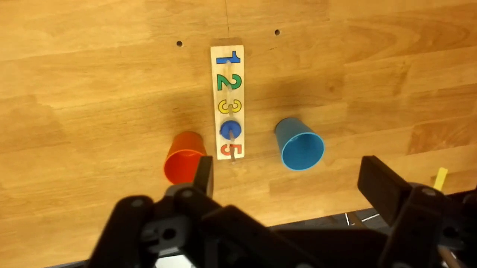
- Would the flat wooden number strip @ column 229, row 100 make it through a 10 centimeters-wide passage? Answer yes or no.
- yes
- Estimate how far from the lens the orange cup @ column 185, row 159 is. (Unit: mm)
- Roughly 530 millimeters from the viewpoint.
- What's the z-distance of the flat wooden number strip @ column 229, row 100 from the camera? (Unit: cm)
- Around 48.7 centimeters.
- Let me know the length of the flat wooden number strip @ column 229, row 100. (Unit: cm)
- About 21.0 centimeters.
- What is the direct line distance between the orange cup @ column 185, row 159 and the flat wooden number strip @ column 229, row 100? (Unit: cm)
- 14.7 centimeters or so.
